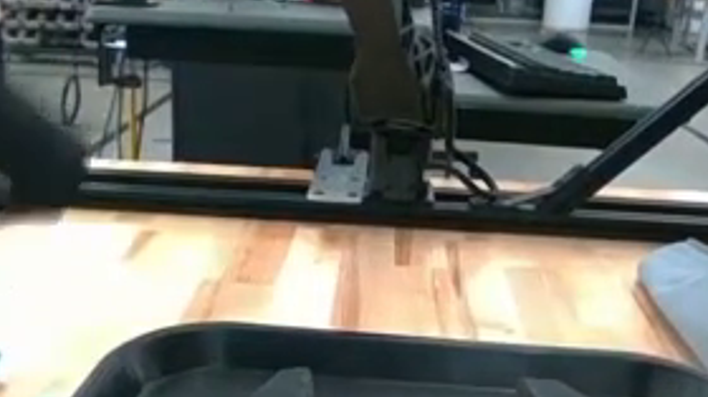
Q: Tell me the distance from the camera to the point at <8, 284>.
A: approx. 59.7 cm
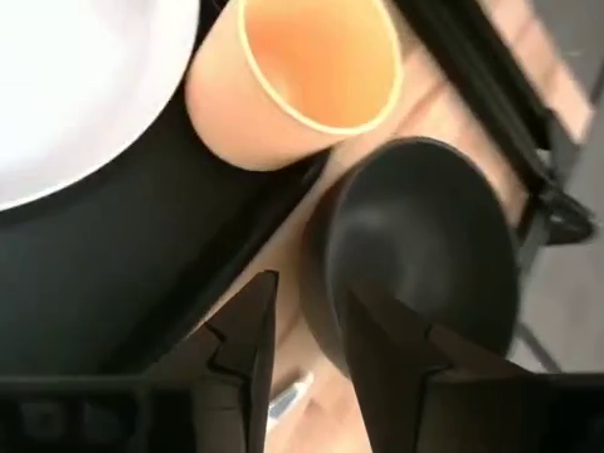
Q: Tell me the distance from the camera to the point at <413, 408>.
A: approx. 6.4 cm
